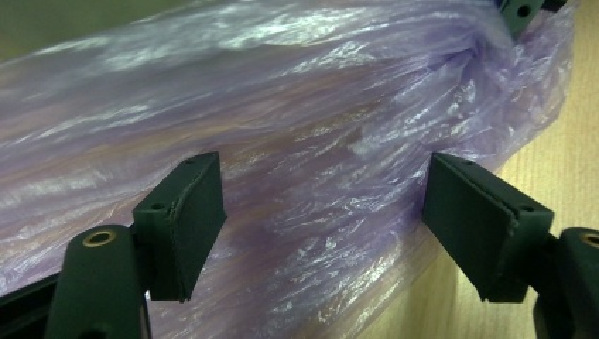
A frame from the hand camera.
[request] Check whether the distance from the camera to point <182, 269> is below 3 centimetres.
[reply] no
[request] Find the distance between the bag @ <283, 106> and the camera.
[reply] 11.3 centimetres
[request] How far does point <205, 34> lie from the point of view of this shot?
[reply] 13.6 centimetres
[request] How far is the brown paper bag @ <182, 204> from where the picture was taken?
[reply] There isn't a brown paper bag in this view.
